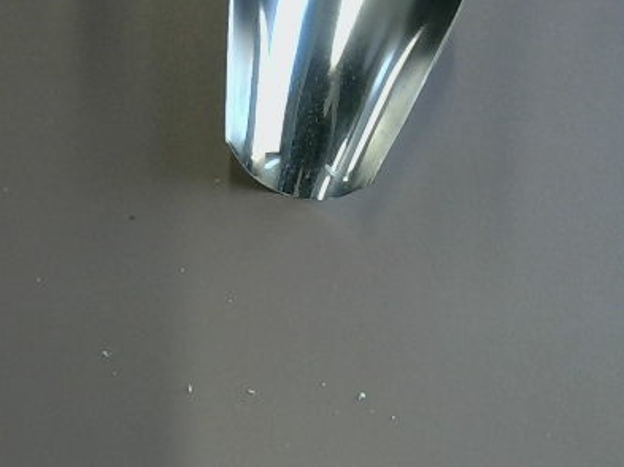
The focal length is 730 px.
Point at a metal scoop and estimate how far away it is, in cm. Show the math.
Position in the image: (337, 29)
Edge pixels: (227, 68), (427, 73)
Apparent size = √((427 - 227)² + (73 - 68)²) = 200 px
Actual size ≈ 8.5 cm
Distance from the camera = focal length · actual size / apparent size = 730 · 8.5 / 200 = 31.0 cm
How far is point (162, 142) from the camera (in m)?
0.34
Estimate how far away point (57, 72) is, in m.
0.34
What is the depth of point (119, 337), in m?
0.34
